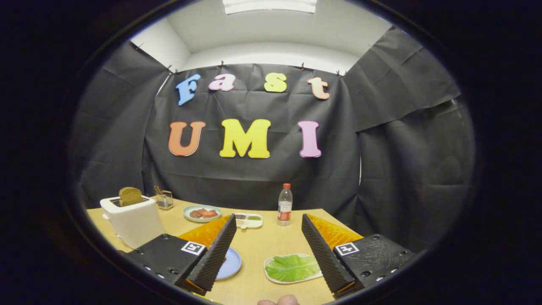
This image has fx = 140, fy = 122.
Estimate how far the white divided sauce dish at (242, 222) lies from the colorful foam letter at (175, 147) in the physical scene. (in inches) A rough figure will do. The Euclidean distance from the colorful foam letter at (175, 147) to the white divided sauce dish at (242, 222) measures 32 inches.
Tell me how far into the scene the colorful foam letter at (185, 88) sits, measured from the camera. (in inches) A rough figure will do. The colorful foam letter at (185, 88) is at a depth of 35 inches.
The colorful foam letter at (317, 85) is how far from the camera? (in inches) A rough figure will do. The distance from the camera to the colorful foam letter at (317, 85) is 40 inches.
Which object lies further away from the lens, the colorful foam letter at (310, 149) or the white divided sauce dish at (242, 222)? Of the colorful foam letter at (310, 149) and the white divided sauce dish at (242, 222), the more remote from the camera is the colorful foam letter.
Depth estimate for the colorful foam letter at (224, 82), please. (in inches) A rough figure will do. The depth of the colorful foam letter at (224, 82) is 38 inches.
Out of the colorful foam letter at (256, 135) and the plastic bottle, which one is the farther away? In terms of distance to the camera, between the colorful foam letter at (256, 135) and the plastic bottle the larger belongs to the colorful foam letter.
